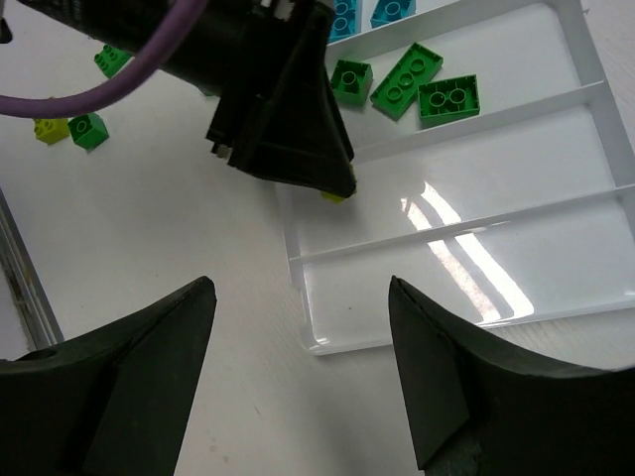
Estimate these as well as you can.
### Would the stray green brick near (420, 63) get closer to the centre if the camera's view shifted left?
No

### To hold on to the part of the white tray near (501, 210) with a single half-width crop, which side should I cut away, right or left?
Left

